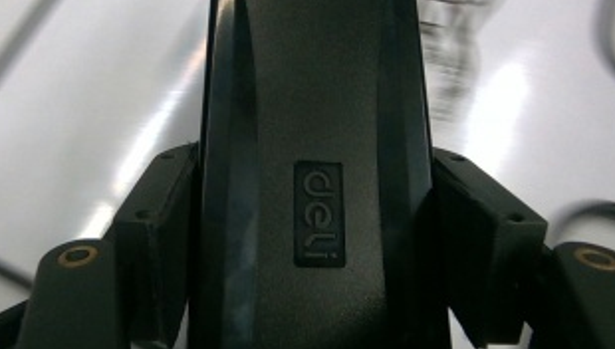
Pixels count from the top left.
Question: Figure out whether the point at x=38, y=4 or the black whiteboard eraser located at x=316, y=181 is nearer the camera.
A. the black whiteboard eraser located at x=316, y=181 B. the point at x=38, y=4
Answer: A.

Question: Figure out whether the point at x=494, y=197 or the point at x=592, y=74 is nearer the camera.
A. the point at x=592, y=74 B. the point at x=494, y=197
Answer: B.

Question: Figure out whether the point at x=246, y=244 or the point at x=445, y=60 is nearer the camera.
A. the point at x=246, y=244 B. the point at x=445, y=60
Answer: A.

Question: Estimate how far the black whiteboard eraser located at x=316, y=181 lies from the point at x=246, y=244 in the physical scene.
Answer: 17 mm

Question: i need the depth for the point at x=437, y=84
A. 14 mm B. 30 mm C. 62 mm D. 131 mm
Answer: D.

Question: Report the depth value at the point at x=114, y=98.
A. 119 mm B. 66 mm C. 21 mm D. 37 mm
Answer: A.

